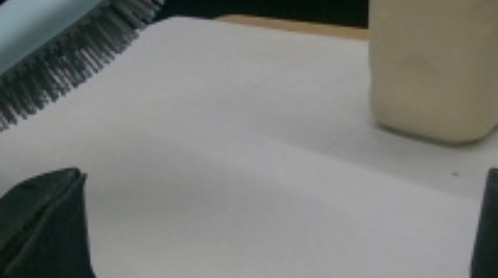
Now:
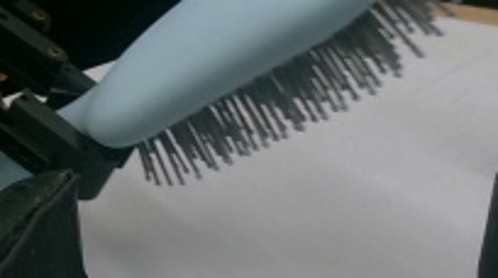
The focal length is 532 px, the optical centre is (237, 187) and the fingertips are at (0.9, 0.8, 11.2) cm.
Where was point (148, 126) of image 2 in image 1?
out of view
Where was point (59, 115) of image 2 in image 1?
out of view
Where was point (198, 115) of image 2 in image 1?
[1, 85]
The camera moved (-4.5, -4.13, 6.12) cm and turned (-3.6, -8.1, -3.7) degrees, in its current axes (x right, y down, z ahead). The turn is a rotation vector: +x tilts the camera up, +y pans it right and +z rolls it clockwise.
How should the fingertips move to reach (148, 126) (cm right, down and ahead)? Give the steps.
Match in image 1: out of view, so can't triangulate
Depth ≈ 15.8 cm
Right of the camera = (x - centre x) × depth / focal length = (148 - 237) × 15.8 / 532 = -2.6 cm
Down from the camera = (y - centre y) × depth / focal length = (126 - 187) × 15.8 / 532 = -1.8 cm
Offset = (right, down, depth) - fingertips = (-2.6, -1.8, 15.8) - (0.9, 0.8, 11.2) = (-3.5, -2.6, 4.6) cm
Is that point where the fingertips would close? no
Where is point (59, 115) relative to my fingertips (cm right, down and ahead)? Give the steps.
Match in image 1: out of view, so can't triangulate
Depth ≈ 17.7 cm
Right of the camera = (x - centre x) × depth / focal length = (59 - 237) × 17.7 / 532 = -5.9 cm
Down from the camera = (y - centre y) × depth / focal length = (115 - 187) × 17.7 / 532 = -2.4 cm
Offset = (right, down, depth) - fingertips = (-5.9, -2.4, 17.7) - (0.9, 0.8, 11.2) = (-6.8, -3.2, 6.5) cm
Is that point where the fingertips would close? no
